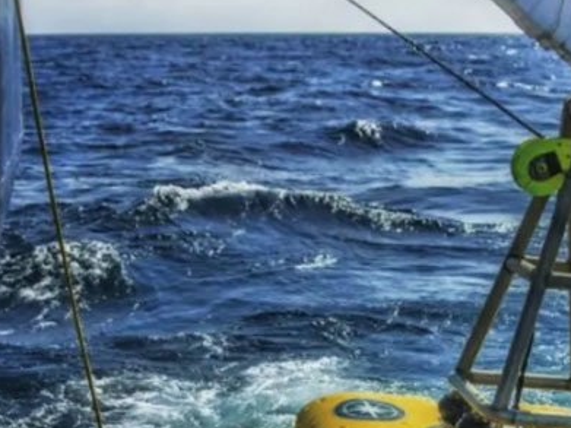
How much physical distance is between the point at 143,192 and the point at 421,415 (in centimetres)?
1412

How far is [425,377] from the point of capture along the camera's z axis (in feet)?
36.1

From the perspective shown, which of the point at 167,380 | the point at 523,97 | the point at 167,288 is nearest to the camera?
the point at 167,380

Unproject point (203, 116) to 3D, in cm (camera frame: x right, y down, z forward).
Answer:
(-279, -334, 3831)

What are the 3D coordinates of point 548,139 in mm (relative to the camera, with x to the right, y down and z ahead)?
(1626, -462, 6815)

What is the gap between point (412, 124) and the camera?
3578 centimetres

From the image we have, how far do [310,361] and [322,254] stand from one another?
526 cm

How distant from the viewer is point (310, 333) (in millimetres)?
12491

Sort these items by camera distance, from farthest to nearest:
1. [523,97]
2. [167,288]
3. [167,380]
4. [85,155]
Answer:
[523,97] → [85,155] → [167,288] → [167,380]

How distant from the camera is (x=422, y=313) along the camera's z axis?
13.4 metres

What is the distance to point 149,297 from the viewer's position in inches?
555

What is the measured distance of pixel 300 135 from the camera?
3259cm

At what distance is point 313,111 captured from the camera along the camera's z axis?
40.7m

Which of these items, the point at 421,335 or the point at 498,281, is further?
the point at 421,335

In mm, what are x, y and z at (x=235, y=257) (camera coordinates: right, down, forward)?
(-730, 647, 16447)

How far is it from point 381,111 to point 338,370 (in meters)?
31.2

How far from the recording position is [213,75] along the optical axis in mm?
67636

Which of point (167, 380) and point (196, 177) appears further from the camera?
point (196, 177)

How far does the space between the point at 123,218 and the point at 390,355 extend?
8.04 meters

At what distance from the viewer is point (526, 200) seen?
22.1m

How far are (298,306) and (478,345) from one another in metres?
6.11

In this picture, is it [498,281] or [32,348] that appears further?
[32,348]

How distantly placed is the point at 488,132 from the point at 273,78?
2934 cm
